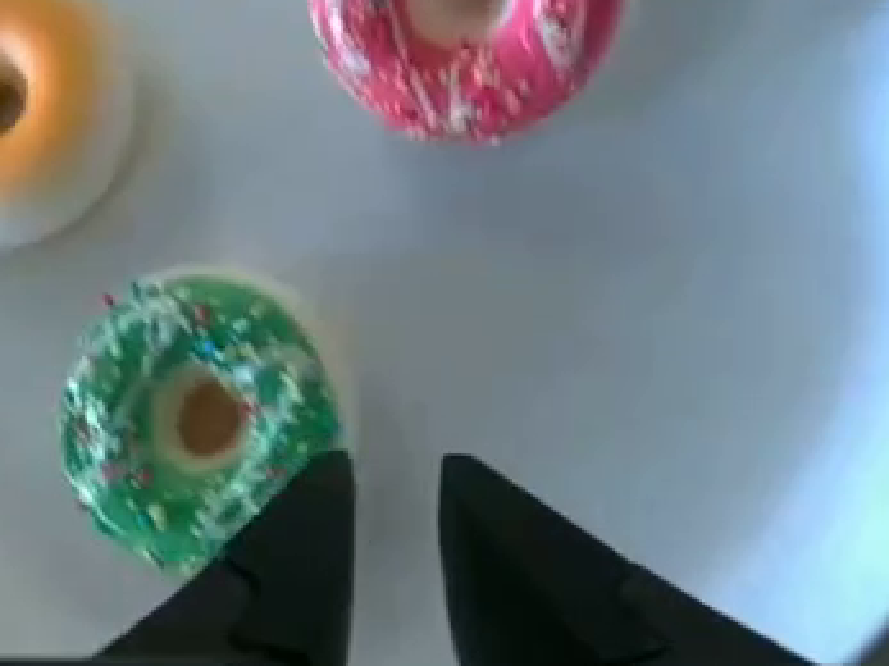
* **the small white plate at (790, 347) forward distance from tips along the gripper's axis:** 2.8 centimeters
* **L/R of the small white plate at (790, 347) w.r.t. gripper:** right
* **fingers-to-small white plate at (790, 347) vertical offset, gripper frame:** 1.2 centimeters up
